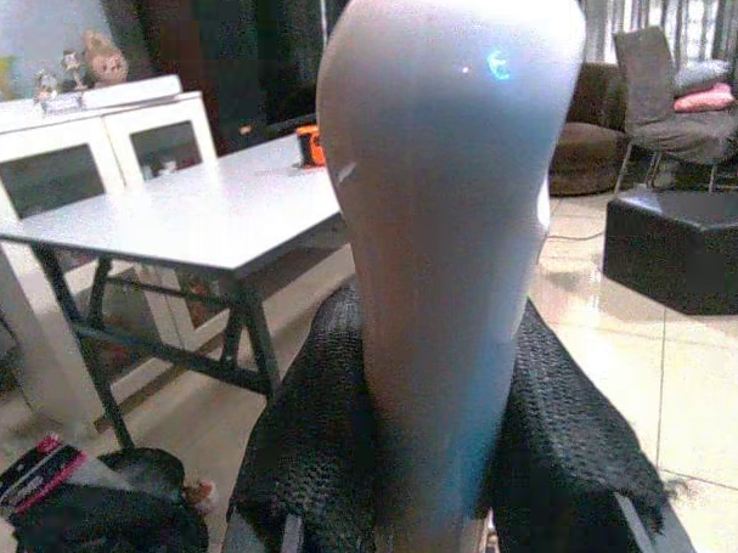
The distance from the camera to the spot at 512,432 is 6.4 centimetres.
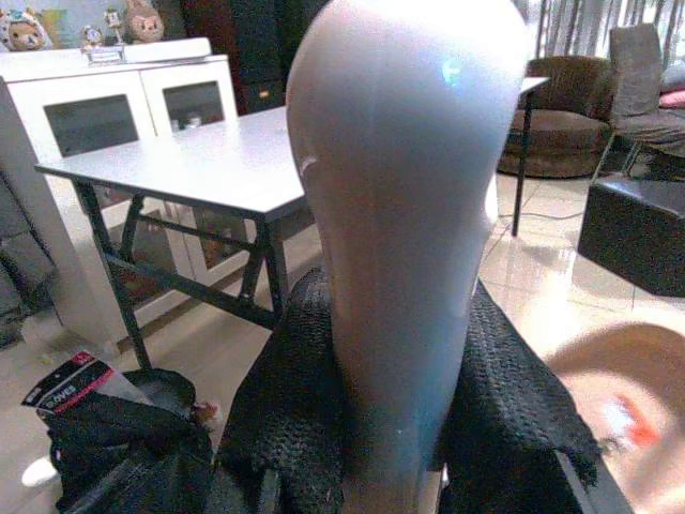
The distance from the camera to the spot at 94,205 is 91.2 centimetres.
